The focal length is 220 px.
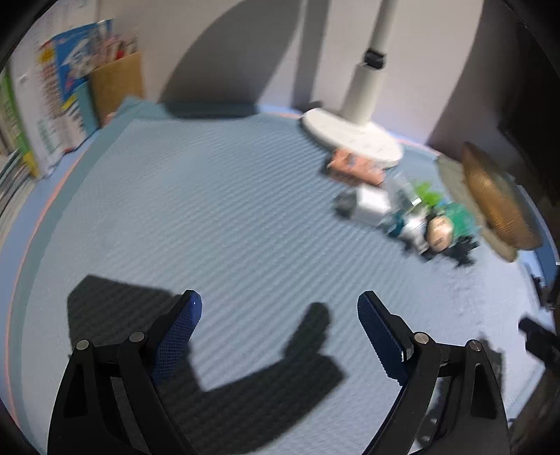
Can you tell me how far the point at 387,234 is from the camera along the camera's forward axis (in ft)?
0.591

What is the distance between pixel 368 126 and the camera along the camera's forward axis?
29.4 centimetres

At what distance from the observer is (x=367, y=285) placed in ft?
0.480

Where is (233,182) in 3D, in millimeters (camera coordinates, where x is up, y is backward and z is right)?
(46, -187, -40)

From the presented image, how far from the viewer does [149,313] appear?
0.362ft

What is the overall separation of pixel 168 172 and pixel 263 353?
17.7 centimetres

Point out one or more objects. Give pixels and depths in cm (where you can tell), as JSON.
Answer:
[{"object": "brown woven basket", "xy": [497, 200]}, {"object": "blue ribbed mat", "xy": [210, 210], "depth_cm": 16.4}]

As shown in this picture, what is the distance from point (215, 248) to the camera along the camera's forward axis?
0.146 meters

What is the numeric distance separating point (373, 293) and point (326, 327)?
0.135ft

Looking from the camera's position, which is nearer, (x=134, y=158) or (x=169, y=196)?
(x=169, y=196)

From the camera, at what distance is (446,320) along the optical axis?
134mm

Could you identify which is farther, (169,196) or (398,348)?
(169,196)

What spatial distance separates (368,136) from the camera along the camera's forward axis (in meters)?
0.267

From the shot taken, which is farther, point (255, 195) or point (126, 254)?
point (255, 195)

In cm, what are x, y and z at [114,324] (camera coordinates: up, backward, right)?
(-5.9, -9.9, -10.5)

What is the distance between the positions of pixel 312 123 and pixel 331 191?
0.395 ft

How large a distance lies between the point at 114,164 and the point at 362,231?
268 mm

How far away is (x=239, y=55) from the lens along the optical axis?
0.253 meters
